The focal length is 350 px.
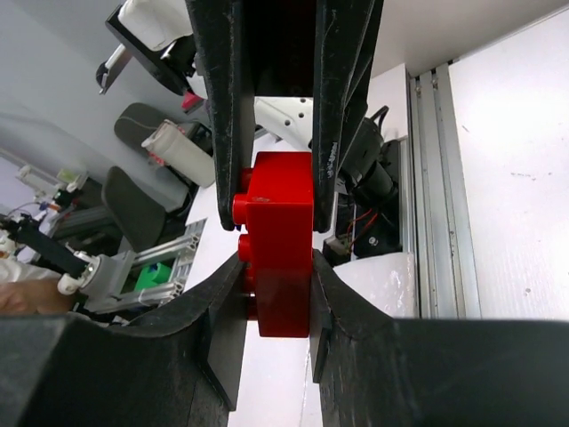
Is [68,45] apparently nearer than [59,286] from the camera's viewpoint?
No

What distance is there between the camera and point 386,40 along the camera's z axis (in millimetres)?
621

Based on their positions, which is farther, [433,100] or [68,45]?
[68,45]

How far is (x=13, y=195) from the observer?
2.401 meters

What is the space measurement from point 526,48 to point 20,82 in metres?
2.618

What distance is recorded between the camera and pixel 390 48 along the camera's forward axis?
0.630 meters

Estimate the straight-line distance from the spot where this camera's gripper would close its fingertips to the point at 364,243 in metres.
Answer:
0.358

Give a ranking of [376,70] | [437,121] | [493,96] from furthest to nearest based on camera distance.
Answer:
[376,70] → [437,121] → [493,96]

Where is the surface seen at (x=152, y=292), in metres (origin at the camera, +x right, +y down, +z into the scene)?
(-0.311, 0.180, 0.772)

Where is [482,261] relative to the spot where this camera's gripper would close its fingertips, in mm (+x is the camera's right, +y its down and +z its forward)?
(215, 37, 233)

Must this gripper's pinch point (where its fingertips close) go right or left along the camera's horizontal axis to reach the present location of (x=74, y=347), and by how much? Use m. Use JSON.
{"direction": "left", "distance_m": 0.017}

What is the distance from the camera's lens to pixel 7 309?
0.880m

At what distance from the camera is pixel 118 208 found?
1822 millimetres

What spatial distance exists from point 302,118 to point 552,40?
37.0 cm

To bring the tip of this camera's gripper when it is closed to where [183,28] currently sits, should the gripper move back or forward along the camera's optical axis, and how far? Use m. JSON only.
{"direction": "forward", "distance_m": 0.199}

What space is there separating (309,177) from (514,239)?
1.153 ft

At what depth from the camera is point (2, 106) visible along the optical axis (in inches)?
84.20

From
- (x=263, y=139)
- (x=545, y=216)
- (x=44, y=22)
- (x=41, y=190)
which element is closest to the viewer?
(x=545, y=216)

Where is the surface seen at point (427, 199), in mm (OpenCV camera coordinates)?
(185, -16, 479)

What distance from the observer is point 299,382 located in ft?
1.476

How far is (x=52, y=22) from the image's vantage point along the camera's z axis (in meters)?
2.069

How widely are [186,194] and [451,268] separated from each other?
269.6 centimetres

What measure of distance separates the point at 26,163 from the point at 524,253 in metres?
2.946

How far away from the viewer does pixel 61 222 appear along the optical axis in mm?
2404

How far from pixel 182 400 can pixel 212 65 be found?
8.8 centimetres

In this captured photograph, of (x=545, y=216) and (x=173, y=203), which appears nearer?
(x=545, y=216)

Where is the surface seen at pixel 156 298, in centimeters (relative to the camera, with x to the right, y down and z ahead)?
(-29.2, 18.9, 74.9)
